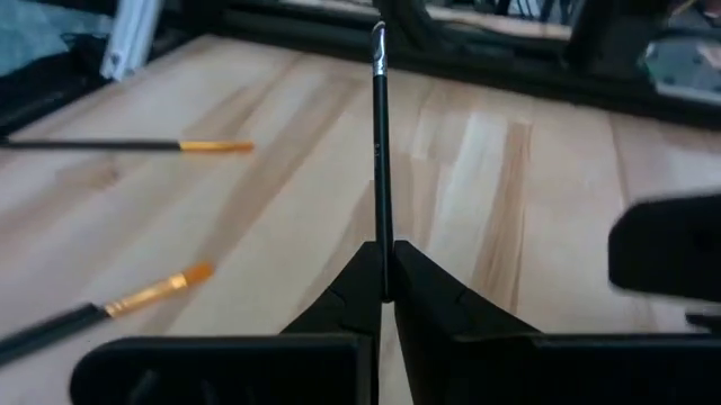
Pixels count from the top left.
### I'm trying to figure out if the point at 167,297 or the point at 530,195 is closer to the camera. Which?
point at 167,297

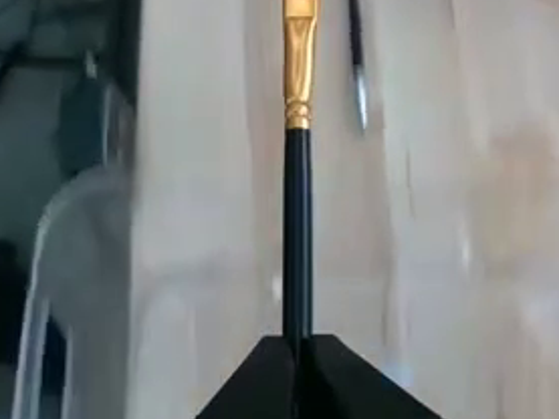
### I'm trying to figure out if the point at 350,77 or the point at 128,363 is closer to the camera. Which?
point at 128,363

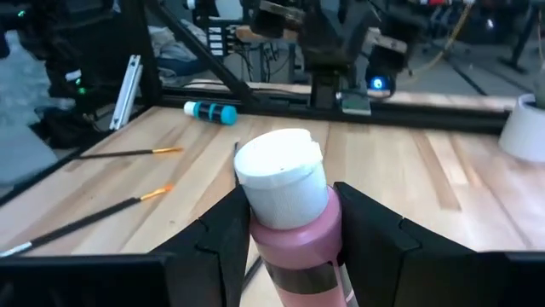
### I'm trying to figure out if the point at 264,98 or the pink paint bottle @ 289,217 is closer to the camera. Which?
pink paint bottle @ 289,217

